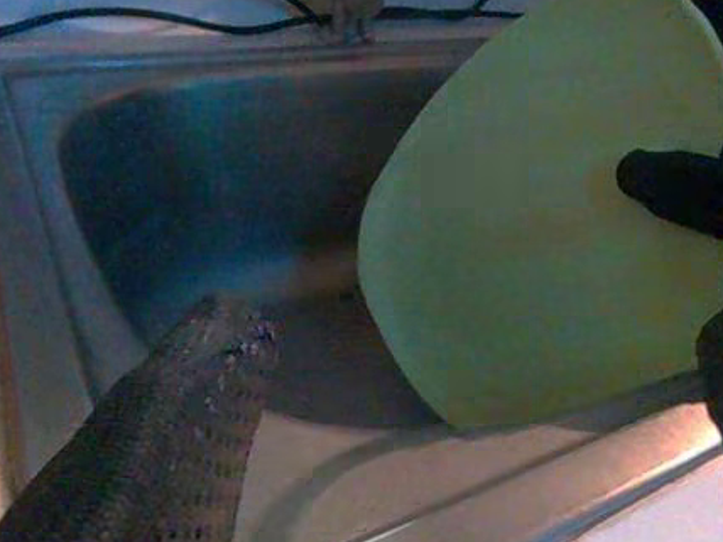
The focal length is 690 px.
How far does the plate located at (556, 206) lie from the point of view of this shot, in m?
Approximately 0.303 meters.
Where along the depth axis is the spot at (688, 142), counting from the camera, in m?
Approximately 0.265 meters.
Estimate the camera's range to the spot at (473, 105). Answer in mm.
Approximately 340 millimeters.
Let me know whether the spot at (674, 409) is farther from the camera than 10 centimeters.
Yes.
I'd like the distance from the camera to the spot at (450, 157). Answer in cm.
Approximately 35.2 centimeters.
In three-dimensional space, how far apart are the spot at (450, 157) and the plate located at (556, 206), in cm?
Approximately 7.1 centimeters.
